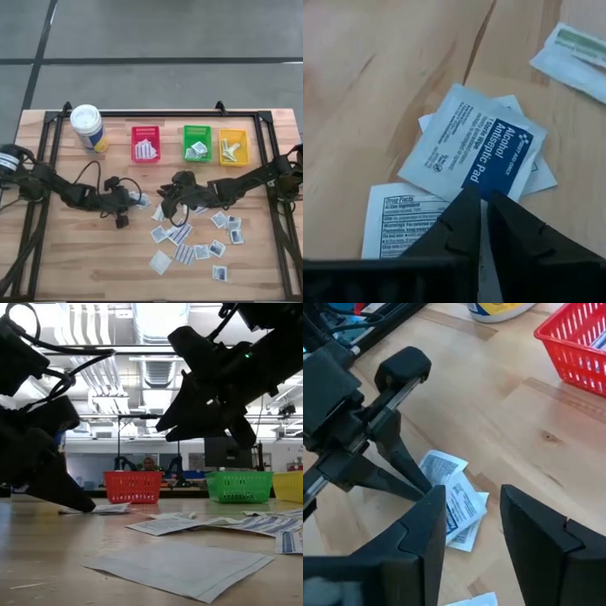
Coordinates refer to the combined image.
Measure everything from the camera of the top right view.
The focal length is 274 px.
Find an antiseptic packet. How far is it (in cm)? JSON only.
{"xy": [477, 147], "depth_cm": 12.0}
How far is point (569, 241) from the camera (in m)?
0.07
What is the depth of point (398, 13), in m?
0.17
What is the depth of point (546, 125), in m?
0.13
